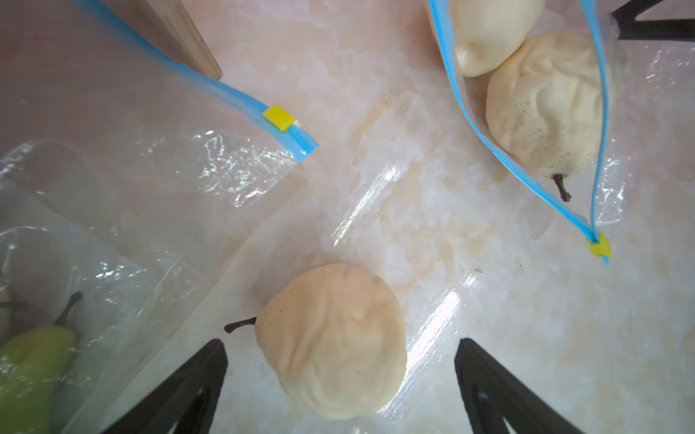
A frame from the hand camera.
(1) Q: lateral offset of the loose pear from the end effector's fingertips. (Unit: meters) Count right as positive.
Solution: -0.005
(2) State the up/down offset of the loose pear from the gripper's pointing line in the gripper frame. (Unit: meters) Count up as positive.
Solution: -0.022
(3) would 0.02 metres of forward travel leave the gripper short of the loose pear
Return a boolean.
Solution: false
